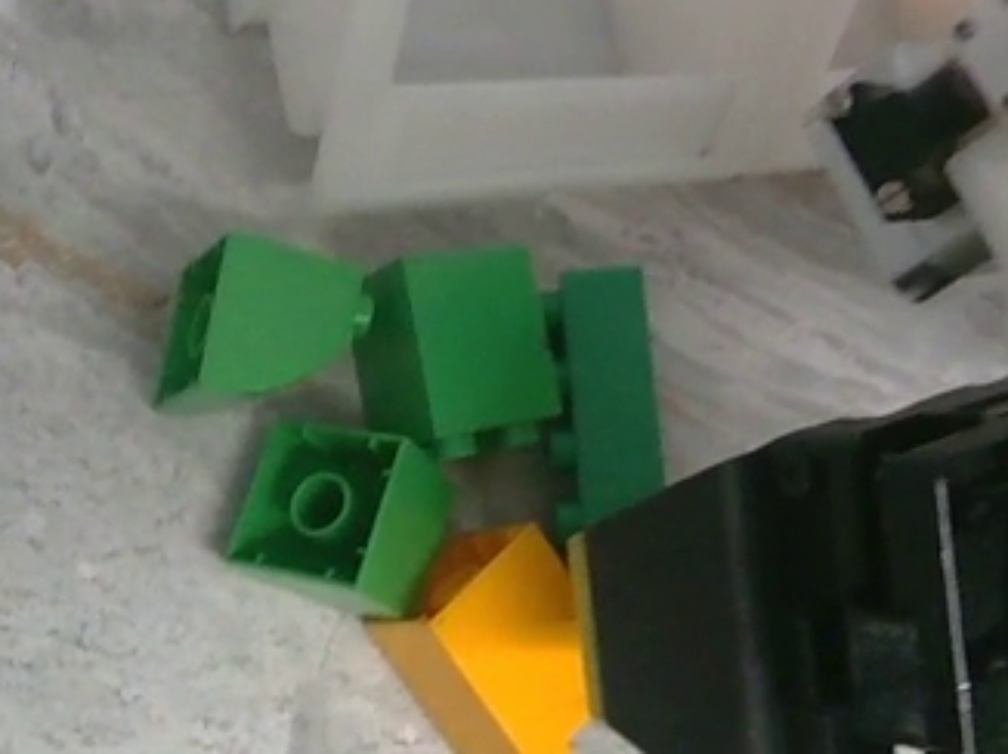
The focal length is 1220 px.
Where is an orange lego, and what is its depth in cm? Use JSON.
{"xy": [493, 653], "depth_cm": 24.2}
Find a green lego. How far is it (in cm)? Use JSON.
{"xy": [341, 523], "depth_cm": 24.0}
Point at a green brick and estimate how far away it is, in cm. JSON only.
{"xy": [459, 369], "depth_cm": 25.2}
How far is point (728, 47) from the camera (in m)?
0.299
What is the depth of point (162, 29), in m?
0.269
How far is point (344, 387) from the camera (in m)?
0.270
